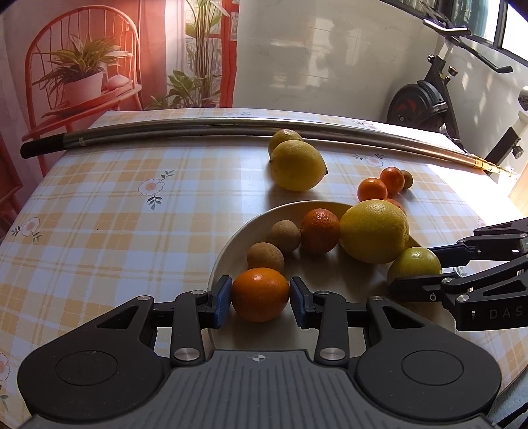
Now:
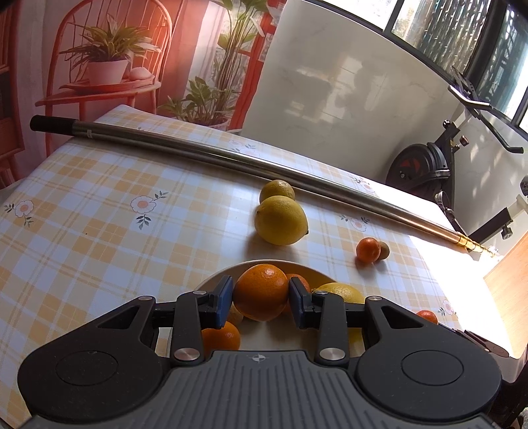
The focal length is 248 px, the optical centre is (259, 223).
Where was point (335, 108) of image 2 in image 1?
[318, 70]
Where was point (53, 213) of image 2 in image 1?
[60, 221]
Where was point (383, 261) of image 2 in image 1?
[409, 190]
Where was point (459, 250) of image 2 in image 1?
[477, 172]
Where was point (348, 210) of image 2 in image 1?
[360, 149]
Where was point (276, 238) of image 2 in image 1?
[296, 183]
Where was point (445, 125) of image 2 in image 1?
[430, 60]
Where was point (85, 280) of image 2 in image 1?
[105, 273]
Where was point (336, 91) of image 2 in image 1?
[315, 54]
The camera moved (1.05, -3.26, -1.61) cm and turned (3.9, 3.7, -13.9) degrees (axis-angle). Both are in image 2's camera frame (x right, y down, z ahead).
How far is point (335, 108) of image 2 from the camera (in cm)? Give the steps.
Match in image 1: (318, 70)
Lens distortion: too large to triangulate
Estimated depth: about 130.2 cm
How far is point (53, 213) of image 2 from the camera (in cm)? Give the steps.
Match in image 1: (60, 221)
Lens distortion: too large to triangulate
Estimated depth: about 21.5 cm
